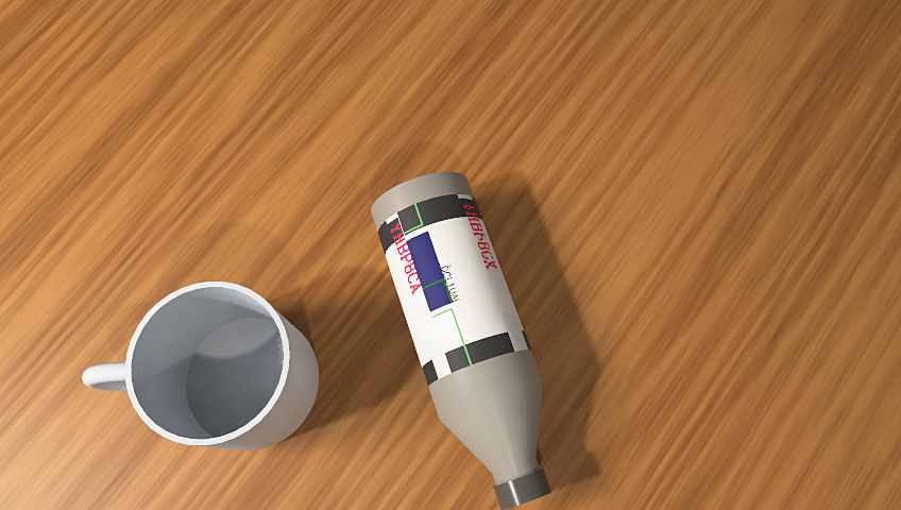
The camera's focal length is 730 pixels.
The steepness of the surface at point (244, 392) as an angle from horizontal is 0 deg.
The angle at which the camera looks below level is 73 deg.
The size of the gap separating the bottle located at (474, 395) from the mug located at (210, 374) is 61 millimetres.
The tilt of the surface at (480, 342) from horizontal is 5 deg.
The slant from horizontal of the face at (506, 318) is 44 deg.
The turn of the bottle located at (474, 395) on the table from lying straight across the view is 71 deg.
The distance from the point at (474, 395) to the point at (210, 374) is 173 millimetres.
